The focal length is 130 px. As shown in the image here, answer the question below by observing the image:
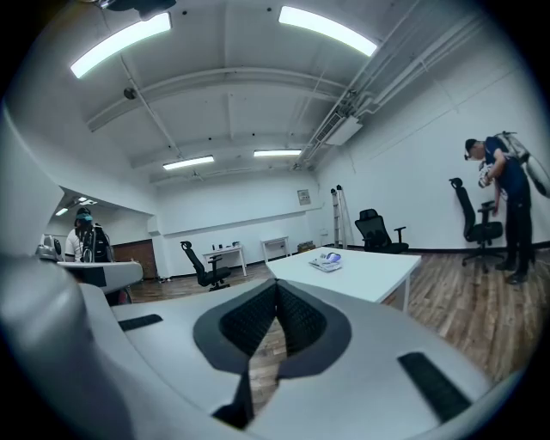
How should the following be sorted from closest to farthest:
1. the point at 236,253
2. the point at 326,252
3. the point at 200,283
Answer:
the point at 326,252
the point at 200,283
the point at 236,253

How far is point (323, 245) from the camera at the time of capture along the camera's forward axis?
4.394 meters

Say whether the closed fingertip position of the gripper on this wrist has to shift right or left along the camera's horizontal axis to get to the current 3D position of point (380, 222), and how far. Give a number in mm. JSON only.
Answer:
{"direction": "right", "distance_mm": 1747}

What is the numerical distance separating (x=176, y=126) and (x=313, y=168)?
4.337 metres

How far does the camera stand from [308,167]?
460.9 cm

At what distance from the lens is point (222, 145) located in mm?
2721

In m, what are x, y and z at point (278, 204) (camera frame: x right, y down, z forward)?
(0.030, -0.432, 4.212)

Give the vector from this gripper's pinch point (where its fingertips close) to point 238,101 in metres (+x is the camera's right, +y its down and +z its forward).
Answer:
(-0.706, -2.204, 1.764)

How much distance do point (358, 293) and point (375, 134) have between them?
323.6cm

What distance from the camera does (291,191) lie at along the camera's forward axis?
436.7 cm

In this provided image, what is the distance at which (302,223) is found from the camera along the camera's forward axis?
14.305ft

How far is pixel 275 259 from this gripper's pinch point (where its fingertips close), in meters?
4.132

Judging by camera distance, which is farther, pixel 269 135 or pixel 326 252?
pixel 269 135

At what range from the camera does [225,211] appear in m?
3.829

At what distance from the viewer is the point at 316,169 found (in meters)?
4.475

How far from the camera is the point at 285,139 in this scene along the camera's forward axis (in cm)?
312.2

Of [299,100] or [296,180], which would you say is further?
[296,180]

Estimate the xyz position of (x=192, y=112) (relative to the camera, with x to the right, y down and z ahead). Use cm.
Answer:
(-157.5, -196.7, 174.7)

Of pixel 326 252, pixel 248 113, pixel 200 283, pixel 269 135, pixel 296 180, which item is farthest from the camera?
pixel 296 180

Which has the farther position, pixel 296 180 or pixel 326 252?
pixel 296 180

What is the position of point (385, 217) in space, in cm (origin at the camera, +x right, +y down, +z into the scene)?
(231.8, -0.7, 231.1)

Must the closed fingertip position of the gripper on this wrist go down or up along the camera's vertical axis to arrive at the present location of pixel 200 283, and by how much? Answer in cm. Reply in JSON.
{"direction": "down", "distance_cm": 102.8}

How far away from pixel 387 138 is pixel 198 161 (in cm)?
393.2

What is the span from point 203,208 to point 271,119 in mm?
3120

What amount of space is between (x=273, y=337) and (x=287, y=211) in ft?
11.700

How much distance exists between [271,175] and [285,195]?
82.4cm

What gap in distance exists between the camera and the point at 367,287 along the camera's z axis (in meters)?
0.381
